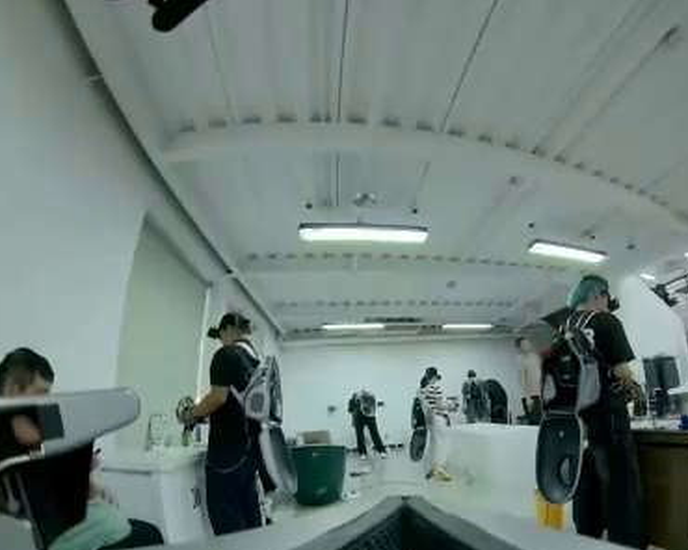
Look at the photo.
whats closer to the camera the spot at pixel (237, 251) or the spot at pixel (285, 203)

the spot at pixel (285, 203)

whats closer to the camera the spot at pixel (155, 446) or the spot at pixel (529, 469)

the spot at pixel (155, 446)

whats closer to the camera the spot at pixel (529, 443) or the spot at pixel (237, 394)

the spot at pixel (237, 394)

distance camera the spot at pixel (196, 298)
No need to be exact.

approx. 3.2 m

